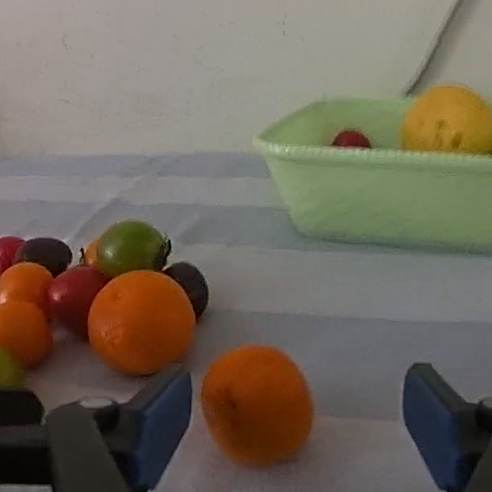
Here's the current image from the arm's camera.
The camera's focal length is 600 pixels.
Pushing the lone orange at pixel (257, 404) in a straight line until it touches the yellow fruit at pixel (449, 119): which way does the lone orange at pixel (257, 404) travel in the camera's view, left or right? Right
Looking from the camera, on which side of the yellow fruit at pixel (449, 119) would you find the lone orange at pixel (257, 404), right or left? Left
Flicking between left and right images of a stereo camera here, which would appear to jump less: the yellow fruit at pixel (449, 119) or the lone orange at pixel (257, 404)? The yellow fruit
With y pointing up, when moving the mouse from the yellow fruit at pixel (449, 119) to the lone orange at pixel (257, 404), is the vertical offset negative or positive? Negative
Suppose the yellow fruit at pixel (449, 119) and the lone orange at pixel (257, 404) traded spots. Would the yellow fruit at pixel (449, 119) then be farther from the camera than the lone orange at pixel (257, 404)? No
